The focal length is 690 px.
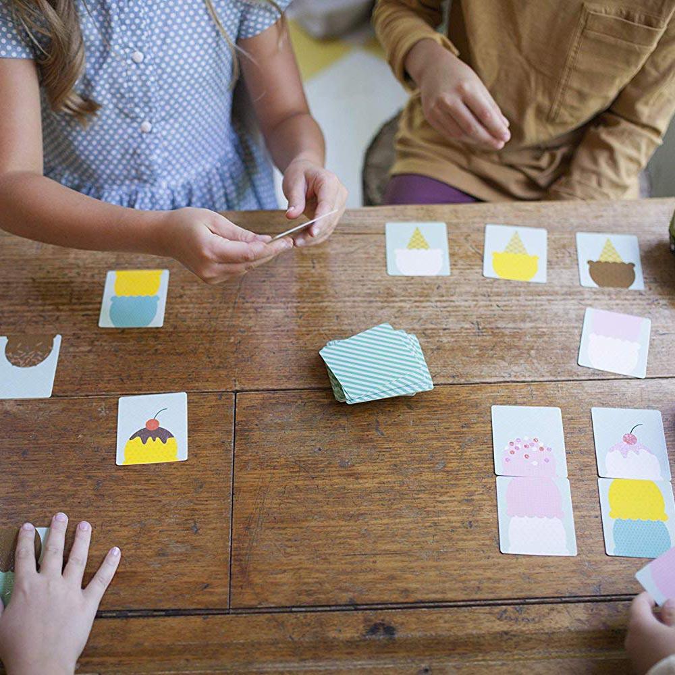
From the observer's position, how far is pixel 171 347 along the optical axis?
95cm

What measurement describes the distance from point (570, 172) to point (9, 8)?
1009 millimetres

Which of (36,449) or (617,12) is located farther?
(617,12)

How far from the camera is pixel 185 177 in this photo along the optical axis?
1330 millimetres

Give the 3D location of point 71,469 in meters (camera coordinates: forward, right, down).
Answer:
(0.85, -0.33, 0.16)

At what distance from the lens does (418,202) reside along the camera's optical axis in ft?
4.49

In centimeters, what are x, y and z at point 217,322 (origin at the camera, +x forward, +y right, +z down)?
(97, -17, -2)

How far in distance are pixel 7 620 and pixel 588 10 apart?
49.2 inches

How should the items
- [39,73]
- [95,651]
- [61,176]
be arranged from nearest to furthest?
1. [95,651]
2. [39,73]
3. [61,176]

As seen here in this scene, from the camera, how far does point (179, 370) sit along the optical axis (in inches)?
36.6

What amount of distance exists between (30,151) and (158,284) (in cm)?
31

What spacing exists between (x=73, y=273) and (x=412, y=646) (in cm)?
70

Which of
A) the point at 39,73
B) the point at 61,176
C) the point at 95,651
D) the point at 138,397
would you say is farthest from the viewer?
the point at 61,176

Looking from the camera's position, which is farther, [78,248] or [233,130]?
[233,130]

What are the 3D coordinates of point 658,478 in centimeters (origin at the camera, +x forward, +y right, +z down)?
(85, 40, 17)

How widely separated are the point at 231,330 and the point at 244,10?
596 mm

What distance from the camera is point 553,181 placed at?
1.40 meters

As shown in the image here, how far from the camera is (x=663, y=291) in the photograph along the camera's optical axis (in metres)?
1.00

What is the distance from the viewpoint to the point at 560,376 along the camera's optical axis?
923mm

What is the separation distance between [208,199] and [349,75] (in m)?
1.50

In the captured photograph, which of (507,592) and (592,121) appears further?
(592,121)

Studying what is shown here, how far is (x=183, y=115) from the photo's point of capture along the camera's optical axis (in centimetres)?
125

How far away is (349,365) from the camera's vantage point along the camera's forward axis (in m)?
0.90
